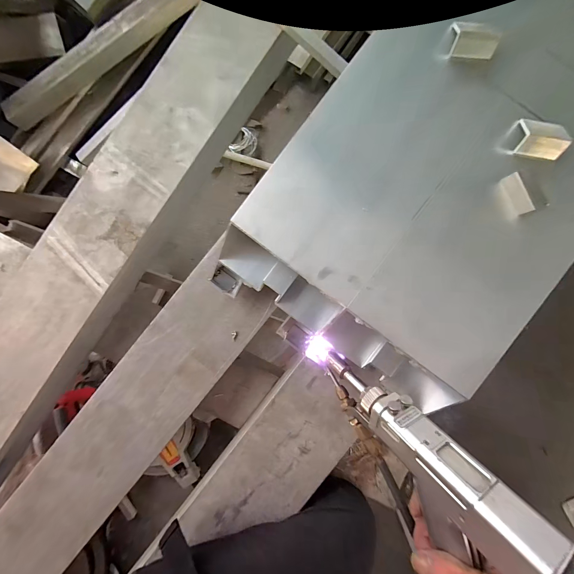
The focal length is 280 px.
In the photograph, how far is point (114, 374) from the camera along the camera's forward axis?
15.44 inches

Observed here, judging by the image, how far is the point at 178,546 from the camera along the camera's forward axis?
1.093 feet

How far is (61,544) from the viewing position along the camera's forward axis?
38.5 cm

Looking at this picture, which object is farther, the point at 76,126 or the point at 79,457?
the point at 76,126

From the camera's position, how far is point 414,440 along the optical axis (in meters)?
0.227

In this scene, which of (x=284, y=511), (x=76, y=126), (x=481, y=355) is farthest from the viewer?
(x=76, y=126)

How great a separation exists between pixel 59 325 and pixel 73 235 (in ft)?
0.413

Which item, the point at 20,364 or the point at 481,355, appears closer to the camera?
the point at 481,355

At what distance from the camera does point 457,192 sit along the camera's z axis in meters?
0.289

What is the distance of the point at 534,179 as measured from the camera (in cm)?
28.2

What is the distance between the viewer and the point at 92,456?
0.382 m

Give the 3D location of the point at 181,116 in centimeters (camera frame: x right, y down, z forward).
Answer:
(-14.6, -23.6, 38.9)

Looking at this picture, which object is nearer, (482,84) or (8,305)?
(482,84)

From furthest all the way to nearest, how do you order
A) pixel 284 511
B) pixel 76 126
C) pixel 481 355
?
1. pixel 76 126
2. pixel 284 511
3. pixel 481 355

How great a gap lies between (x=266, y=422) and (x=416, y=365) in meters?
0.208

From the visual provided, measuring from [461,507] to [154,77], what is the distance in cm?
56.8

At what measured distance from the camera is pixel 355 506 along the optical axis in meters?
0.391

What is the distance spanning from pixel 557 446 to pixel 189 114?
1.726 meters

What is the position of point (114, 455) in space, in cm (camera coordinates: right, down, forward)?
(-23.4, 22.7, 38.1)

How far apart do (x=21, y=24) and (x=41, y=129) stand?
0.445m

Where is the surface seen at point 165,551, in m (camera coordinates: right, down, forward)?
(-0.145, 0.315, 0.336)

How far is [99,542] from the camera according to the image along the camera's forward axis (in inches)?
38.85

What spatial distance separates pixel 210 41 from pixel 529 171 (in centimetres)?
43.3
